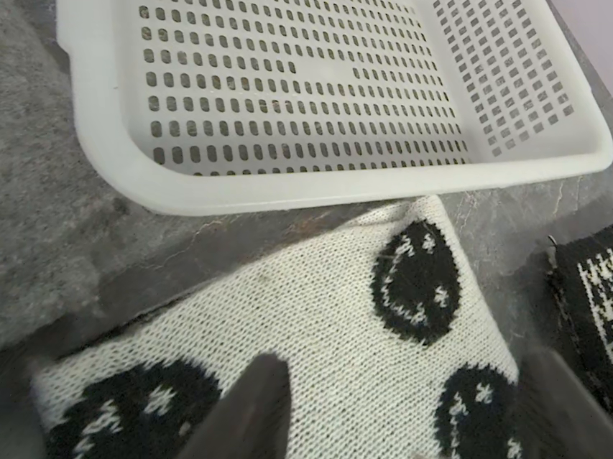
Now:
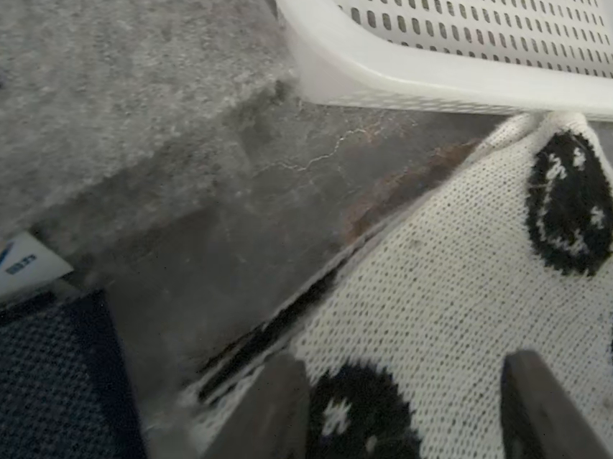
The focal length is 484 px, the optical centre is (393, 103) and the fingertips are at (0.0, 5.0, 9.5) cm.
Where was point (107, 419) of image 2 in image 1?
out of view
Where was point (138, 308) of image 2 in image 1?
out of view
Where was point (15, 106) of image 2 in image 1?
out of view
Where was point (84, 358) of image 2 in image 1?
out of view
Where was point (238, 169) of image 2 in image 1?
[84, 280]
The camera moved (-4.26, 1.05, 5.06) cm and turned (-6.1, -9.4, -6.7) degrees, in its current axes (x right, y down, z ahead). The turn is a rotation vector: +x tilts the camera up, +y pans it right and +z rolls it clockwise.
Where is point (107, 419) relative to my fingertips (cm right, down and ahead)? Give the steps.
Same point in image 1: out of view, so can't triangulate
Depth by eye ≈ 12.9 cm
Right of the camera ≈ -7.6 cm
Down from the camera ≈ 7.9 cm
From the fingertips = (right, down, depth) - fingertips = (-7.6, 7.9, 12.9) - (0.0, 5.0, 9.5) = (-7.6, 2.9, 3.4) cm
Would the fingertips close on that exact spot? no
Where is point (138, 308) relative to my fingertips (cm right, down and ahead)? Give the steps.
Same point in image 1: out of view, so can't triangulate
Depth by eye ≈ 16.8 cm
Right of the camera ≈ -8.9 cm
Down from the camera ≈ 6.7 cm
From the fingertips = (right, down, depth) - fingertips = (-8.9, 6.7, 16.8) - (0.0, 5.0, 9.5) = (-8.9, 1.7, 7.3) cm
Would the fingertips close on that exact spot? no
